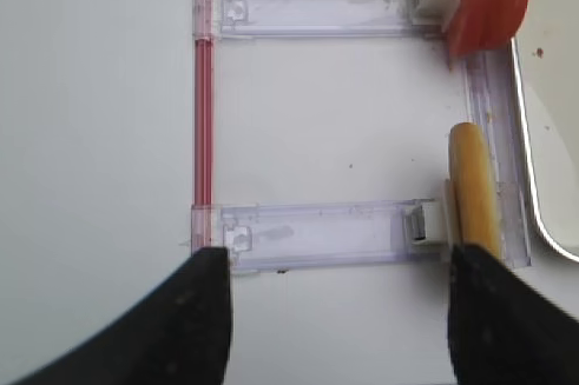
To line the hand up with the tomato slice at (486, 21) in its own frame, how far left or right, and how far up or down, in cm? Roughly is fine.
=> 8 cm right and 2 cm up.
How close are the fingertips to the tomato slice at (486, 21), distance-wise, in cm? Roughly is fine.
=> 23 cm.
